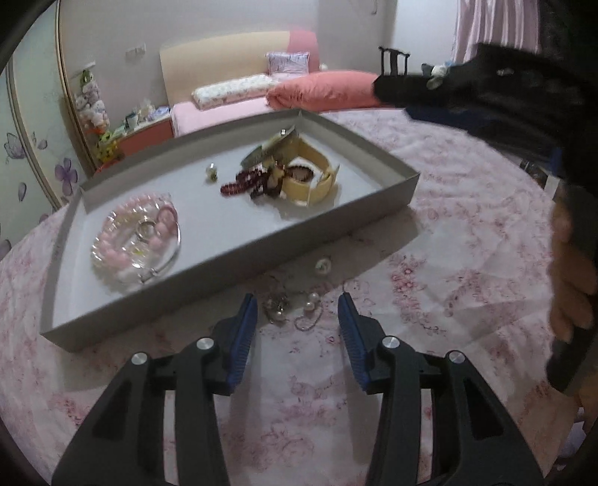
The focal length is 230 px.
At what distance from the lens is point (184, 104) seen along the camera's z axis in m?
1.474

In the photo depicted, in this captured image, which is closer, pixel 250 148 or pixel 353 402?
pixel 353 402

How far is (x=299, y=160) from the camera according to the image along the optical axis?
24.3 cm

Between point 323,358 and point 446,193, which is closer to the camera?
point 323,358

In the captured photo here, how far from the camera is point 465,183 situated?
23.2 cm

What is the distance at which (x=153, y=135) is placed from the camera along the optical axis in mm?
1343

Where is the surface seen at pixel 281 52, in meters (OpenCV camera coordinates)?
(-0.157, -1.758, 1.570)

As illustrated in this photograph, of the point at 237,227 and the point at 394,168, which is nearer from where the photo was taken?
the point at 237,227

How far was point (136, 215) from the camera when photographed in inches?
6.66

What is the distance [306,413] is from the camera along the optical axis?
0.093 metres

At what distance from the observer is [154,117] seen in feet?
4.317

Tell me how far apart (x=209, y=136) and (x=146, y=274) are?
193mm

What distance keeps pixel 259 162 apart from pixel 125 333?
6.94 inches

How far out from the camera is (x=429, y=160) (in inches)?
10.33

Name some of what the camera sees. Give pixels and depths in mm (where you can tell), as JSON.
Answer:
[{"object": "fine chain", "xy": [311, 304]}, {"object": "pink floral cloth", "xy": [460, 269], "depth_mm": 149}, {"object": "small pearl ring", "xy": [211, 173]}, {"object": "thin silver bangle", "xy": [170, 258]}, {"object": "silver cuff", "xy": [269, 150], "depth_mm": 189}, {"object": "shallow grey tray", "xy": [378, 209], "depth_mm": 169}]

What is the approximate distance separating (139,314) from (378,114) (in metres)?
0.480

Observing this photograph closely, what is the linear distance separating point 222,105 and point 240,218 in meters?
1.582

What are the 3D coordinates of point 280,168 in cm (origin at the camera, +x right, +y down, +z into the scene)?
(-1.5, -6.2, 18.4)
